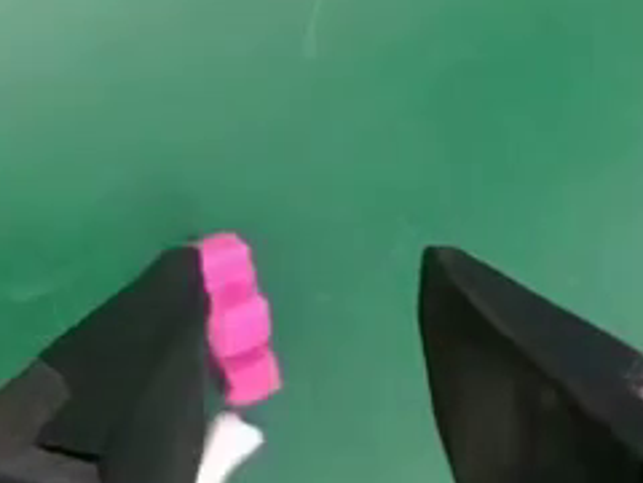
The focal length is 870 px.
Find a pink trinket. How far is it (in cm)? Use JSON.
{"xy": [231, 317], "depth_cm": 17.5}
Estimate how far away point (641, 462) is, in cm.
5.9
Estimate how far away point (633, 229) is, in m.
0.23
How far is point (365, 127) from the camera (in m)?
0.20
